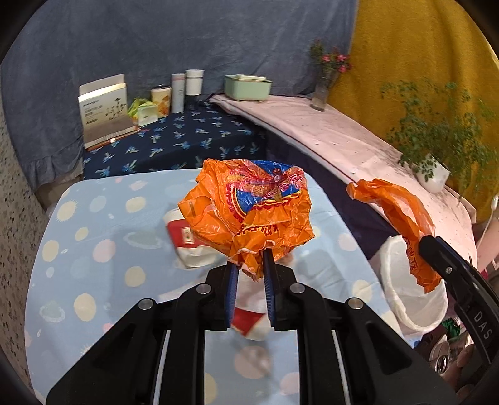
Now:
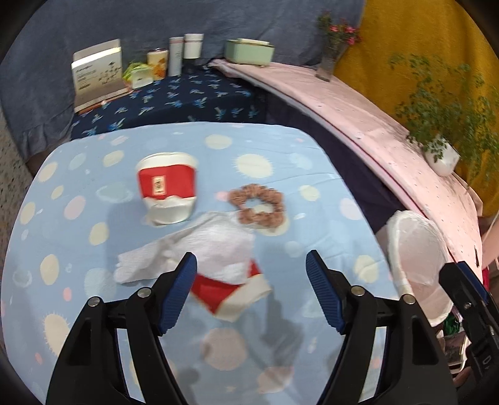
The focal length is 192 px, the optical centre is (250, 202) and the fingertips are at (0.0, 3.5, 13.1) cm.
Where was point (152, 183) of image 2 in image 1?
[182, 233]
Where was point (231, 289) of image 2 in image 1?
[258, 317]
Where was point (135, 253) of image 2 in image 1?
[175, 292]
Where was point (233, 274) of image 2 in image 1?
[260, 306]
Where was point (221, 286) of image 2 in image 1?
[251, 315]
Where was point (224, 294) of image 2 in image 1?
[254, 321]
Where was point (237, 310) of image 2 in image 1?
[263, 332]
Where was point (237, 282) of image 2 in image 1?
[263, 311]
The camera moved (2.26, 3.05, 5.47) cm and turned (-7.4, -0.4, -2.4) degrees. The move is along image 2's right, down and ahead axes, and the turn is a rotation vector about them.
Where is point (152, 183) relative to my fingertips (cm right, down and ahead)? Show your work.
In image 1: (182, 233)
Lens distortion: too large to triangulate
Estimated depth ≈ 21.9 cm
Right of the camera ≈ -12.2 cm
Down from the camera ≈ -2.4 cm
From the fingertips = (right, down, depth) − fingertips = (-12.2, -2.4, 21.9) − (0.0, 3.5, 13.1) = (-12.2, -5.9, 8.8) cm
Between the fingers? no
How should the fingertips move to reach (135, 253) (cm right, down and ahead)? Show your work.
In image 1: (175, 292)
Lens distortion: too large to triangulate
Estimated depth ≈ 17.7 cm
Right of the camera ≈ -12.4 cm
Down from the camera ≈ 5.6 cm
From the fingertips = (right, down, depth) − fingertips = (-12.4, 5.6, 17.7) − (0.0, 3.5, 13.1) = (-12.4, 2.1, 4.6) cm
Between the fingers? no
